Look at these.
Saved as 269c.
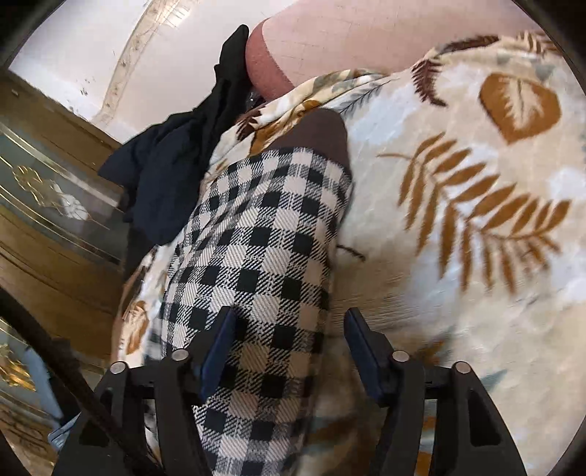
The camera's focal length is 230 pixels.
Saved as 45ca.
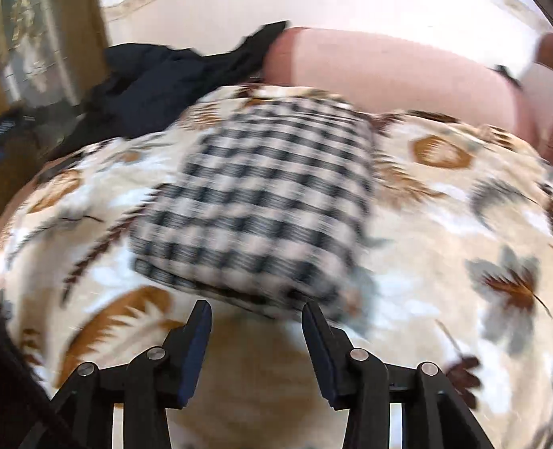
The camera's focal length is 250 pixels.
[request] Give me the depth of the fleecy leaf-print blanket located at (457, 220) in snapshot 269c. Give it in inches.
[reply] 4.7 inches
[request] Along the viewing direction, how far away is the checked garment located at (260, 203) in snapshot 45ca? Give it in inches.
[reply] 7.5 inches
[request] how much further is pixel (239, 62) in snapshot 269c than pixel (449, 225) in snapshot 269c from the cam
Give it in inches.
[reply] 9.2 inches
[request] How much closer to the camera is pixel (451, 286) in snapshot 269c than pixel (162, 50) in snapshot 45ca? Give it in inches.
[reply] 16.4 inches
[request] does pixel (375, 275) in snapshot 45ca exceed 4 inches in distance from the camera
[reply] yes
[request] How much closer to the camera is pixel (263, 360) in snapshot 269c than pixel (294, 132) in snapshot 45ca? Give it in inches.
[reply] 5.4 inches
